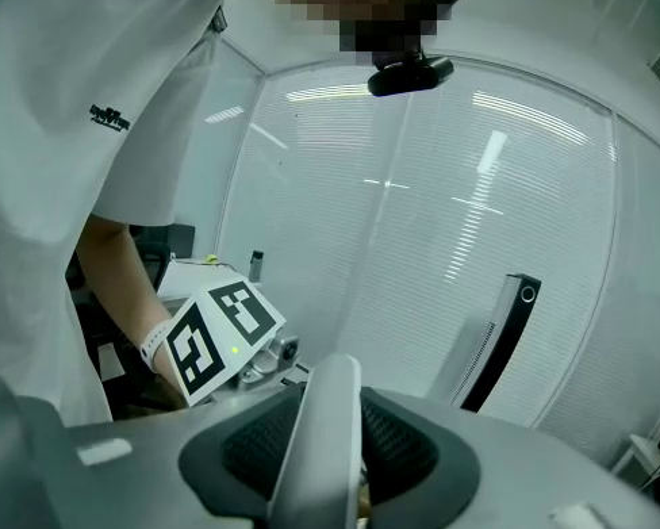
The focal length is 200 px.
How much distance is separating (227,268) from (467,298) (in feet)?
4.732

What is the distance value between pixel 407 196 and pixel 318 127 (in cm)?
69.2

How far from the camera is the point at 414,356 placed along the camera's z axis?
0.895 metres

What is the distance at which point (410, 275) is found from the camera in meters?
0.922

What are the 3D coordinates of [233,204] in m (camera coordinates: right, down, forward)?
(-0.705, -0.448, 1.417)

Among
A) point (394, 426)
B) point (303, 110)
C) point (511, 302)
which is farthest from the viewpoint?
point (303, 110)

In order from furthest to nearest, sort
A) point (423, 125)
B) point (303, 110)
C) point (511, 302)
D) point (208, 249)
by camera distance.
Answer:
point (208, 249)
point (303, 110)
point (423, 125)
point (511, 302)

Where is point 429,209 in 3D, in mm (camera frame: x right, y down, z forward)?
(456, -263, 891)

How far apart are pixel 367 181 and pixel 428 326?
0.771 meters

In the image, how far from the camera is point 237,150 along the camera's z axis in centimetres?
142.2

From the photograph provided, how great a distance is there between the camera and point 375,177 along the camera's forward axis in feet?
3.279

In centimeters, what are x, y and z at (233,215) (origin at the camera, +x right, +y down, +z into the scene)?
(-70.0, -36.5, 141.1)

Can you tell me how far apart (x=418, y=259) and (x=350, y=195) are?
0.468 m

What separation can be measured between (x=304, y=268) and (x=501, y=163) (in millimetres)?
1124

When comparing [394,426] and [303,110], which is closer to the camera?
[394,426]

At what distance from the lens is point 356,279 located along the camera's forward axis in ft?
3.383

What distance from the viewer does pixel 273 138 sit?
1.275 m

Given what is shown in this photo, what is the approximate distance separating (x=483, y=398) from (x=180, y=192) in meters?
1.909

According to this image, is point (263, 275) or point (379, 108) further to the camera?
point (263, 275)

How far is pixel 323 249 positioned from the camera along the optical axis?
1108 millimetres

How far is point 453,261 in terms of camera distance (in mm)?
840

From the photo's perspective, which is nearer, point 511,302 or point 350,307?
point 511,302

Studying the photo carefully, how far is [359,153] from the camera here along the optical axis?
1034mm
